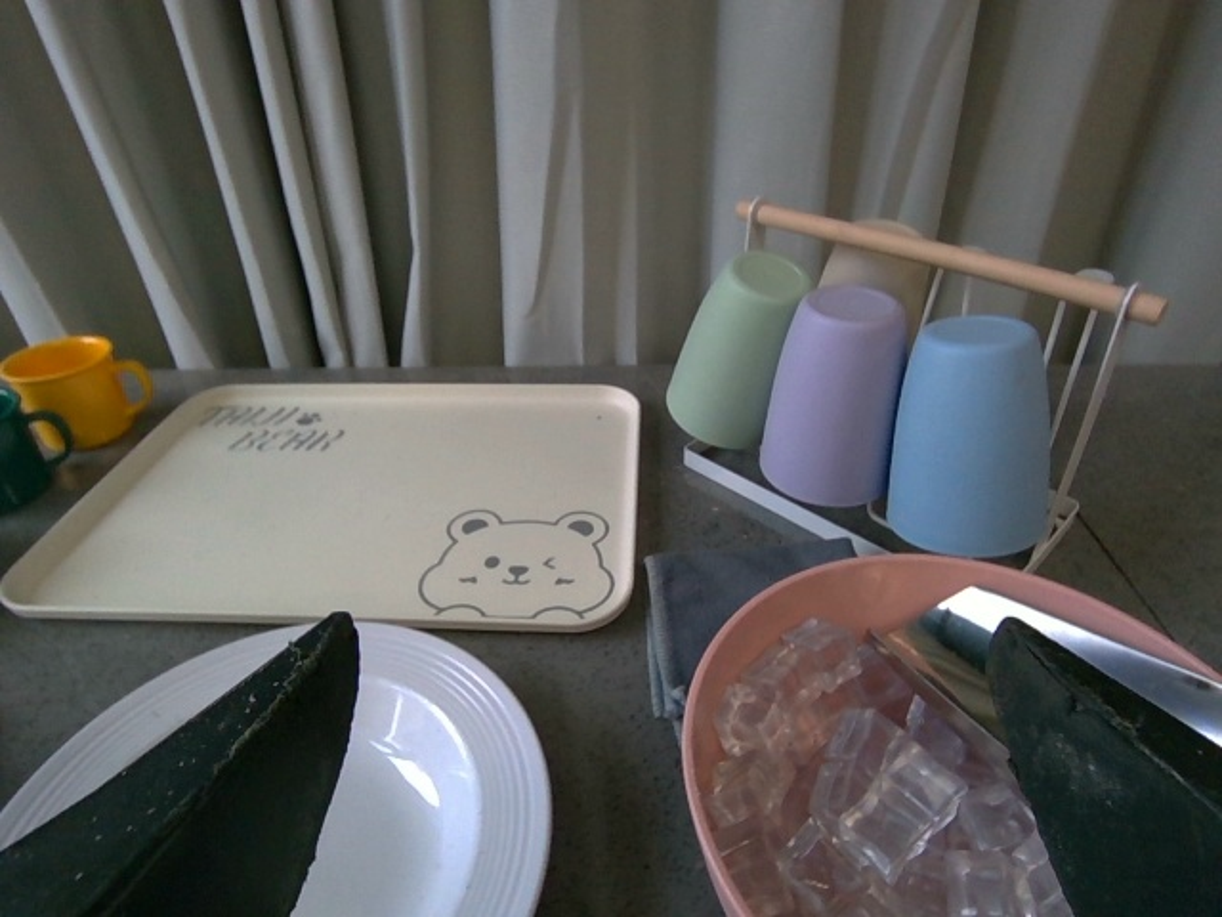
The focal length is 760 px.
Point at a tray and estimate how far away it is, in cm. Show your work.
Location: (277, 505)
Edges: (73, 507), (634, 507)
Span in pixels = 634 - 73 = 561 px
Actual span ~ 38.2 cm
Depth = focal length * actual span / span in pixels = 760 * 38.2 / 561 = 51.8 cm
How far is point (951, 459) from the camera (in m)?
0.361
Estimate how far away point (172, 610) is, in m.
0.434
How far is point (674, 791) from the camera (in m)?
0.338
